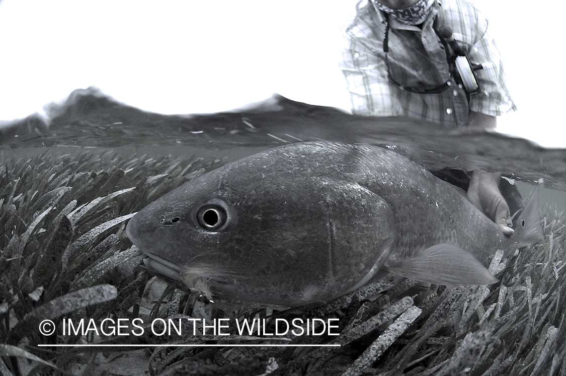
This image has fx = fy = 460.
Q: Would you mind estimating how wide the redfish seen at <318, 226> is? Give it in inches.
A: 7.6 in.
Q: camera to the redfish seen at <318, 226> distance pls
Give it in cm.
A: 54.8 cm.
